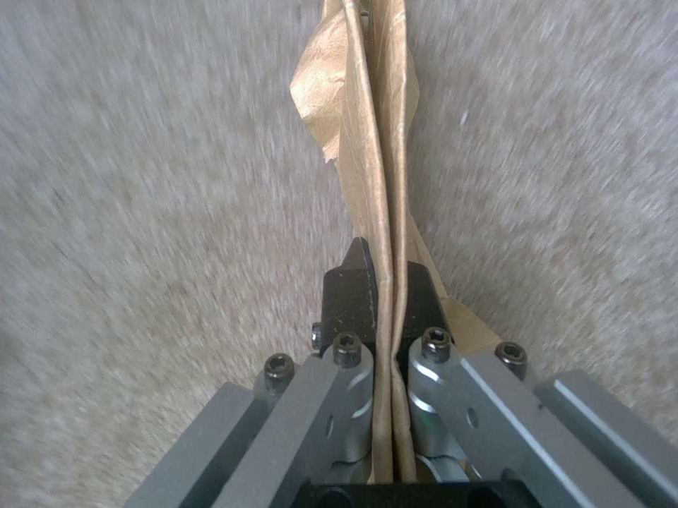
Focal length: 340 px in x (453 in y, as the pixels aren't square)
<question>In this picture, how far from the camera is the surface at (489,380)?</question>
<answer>7cm</answer>
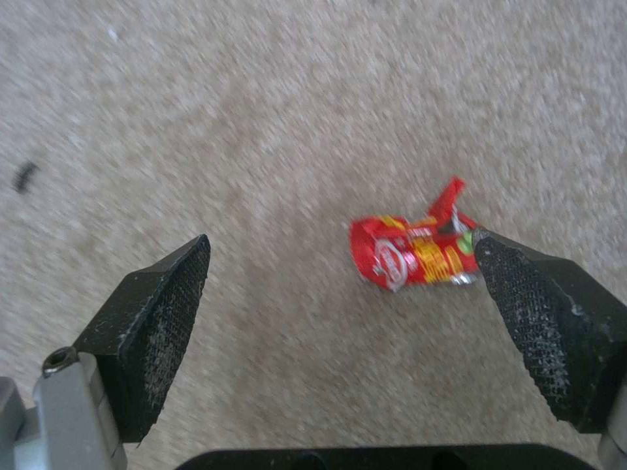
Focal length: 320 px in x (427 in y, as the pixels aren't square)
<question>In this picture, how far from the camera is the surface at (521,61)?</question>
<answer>20cm</answer>
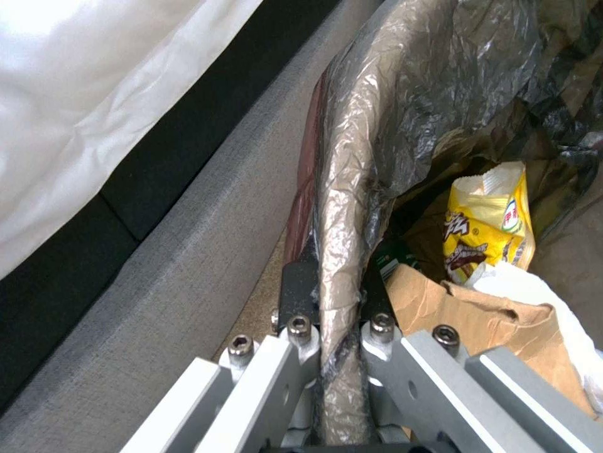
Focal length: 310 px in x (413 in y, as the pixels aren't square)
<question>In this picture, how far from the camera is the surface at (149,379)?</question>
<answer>36cm</answer>
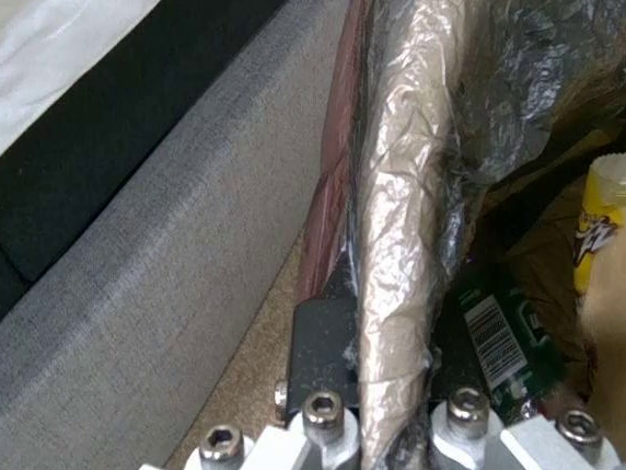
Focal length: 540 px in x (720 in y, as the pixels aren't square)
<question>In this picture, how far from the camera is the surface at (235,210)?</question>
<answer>45cm</answer>
